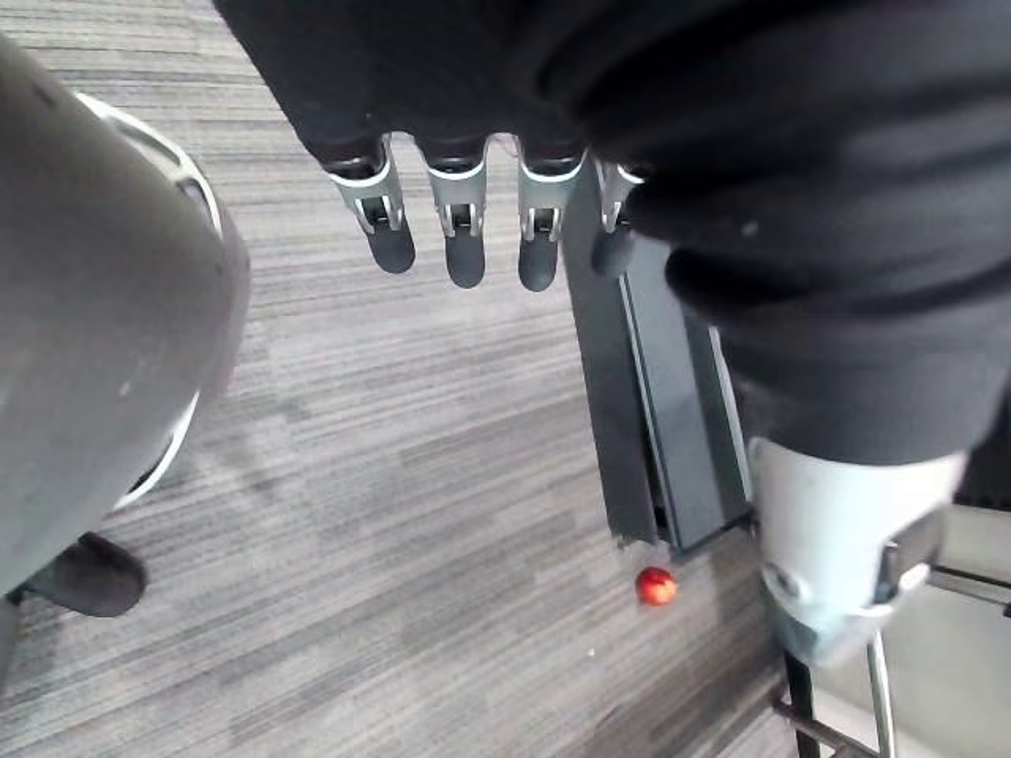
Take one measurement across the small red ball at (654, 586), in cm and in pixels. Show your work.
Actual size: about 6.6 cm
Opposite edges: (637, 586), (676, 586)
Size in pixels = 676 - 637 = 39 px
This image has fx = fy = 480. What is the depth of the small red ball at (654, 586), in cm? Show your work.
Distance from the camera = focal length * actual size / size in pixels = 480 * 6.6 / 39 = 81.2 cm
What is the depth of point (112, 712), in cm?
50.5
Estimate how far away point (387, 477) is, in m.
0.646
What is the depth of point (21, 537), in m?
0.120
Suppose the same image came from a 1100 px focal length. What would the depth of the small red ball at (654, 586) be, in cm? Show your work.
Distance from the camera = focal length * actual size / size in pixels = 1100 * 6.6 / 39 = 186.2 cm
